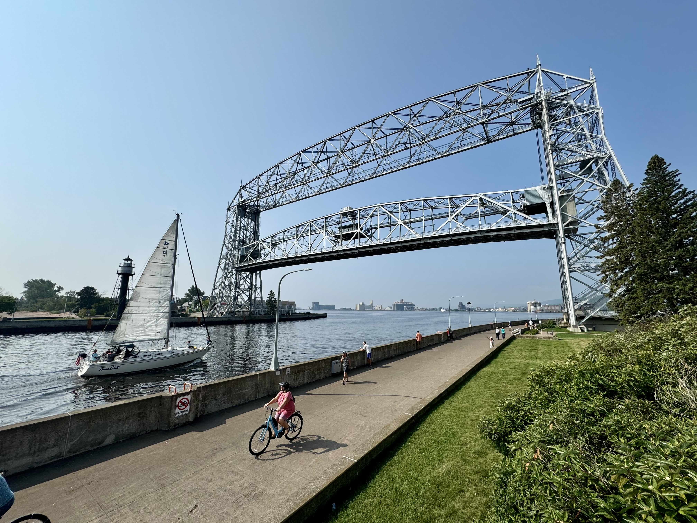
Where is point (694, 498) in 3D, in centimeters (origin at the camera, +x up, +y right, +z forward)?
(-176, 256, 216)

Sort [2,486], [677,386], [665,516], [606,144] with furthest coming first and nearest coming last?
[606,144]
[677,386]
[2,486]
[665,516]

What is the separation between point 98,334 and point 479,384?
2653 inches

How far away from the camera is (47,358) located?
30.4 metres

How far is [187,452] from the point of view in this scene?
7.41 meters

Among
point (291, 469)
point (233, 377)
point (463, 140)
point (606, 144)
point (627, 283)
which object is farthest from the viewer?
point (463, 140)

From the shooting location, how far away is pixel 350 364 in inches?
676

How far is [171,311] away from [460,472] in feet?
103

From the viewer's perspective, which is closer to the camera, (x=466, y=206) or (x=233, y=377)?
(x=233, y=377)

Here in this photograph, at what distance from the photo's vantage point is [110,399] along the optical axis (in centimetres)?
1800

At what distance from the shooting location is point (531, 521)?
3238 mm

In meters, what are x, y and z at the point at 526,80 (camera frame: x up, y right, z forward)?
(24.89, 24.53, 40.22)

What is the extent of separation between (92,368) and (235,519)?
2474 centimetres

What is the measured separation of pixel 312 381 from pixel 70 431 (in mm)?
9204

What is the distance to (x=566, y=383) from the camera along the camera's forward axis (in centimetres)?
675

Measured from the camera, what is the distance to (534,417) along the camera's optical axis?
6.17 metres

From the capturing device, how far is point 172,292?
27938mm

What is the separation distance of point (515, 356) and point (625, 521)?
21296mm

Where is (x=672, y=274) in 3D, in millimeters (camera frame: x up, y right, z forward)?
(-995, 25401, 22859)

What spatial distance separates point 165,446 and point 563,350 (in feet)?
80.3

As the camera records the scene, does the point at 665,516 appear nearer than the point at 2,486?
Yes

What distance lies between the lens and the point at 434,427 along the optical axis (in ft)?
28.5

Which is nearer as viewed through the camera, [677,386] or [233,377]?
[677,386]
